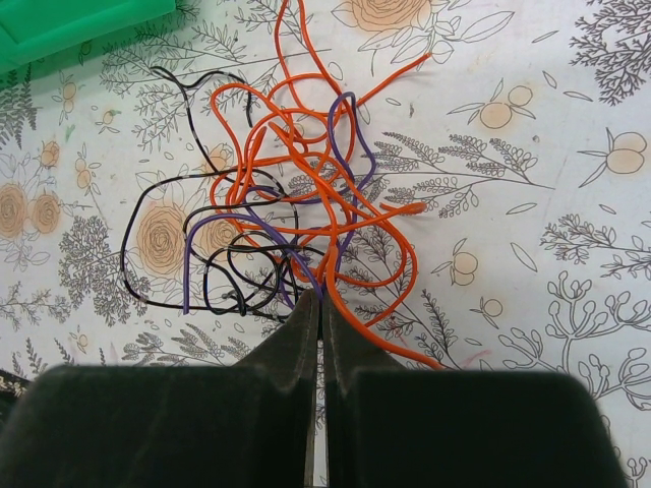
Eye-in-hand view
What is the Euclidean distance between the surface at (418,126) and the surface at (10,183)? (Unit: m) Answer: about 0.287 m
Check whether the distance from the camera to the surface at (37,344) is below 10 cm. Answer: no
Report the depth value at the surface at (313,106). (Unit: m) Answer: about 0.189 m
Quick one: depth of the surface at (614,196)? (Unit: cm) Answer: about 14.2 cm
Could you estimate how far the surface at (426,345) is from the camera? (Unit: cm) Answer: about 16.7 cm
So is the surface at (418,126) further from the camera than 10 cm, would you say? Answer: yes
